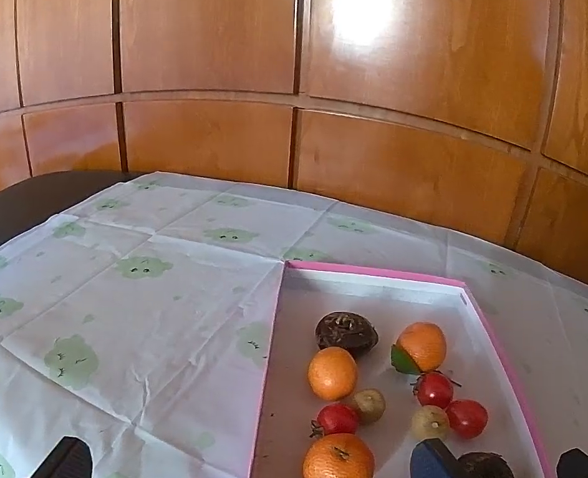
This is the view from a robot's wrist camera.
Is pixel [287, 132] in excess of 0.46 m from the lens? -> yes
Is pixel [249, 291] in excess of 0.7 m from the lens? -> no
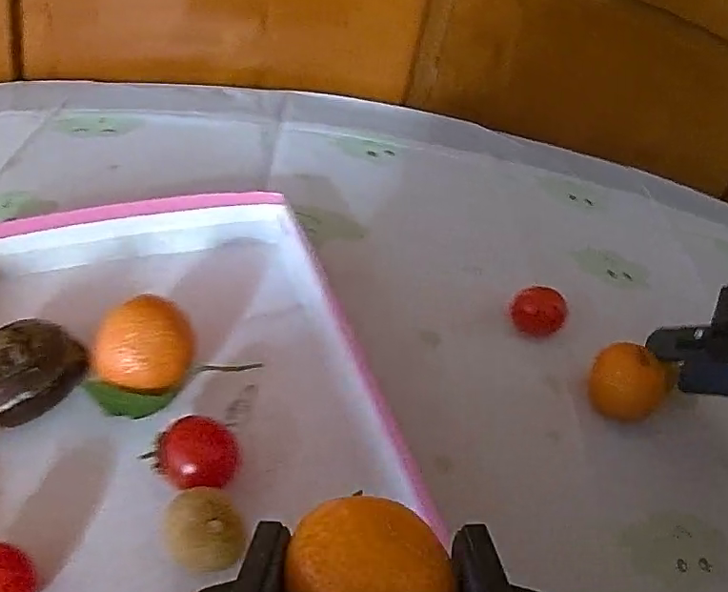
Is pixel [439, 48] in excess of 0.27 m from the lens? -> yes
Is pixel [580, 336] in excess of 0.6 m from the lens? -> no
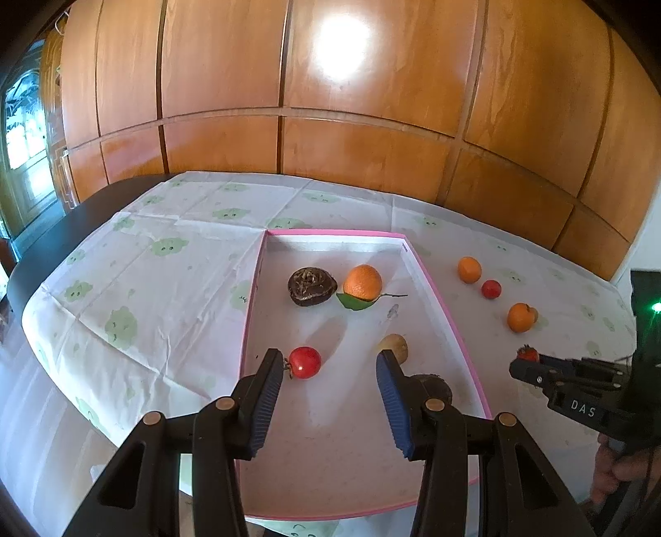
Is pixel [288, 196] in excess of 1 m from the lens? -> no
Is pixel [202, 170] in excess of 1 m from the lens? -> no
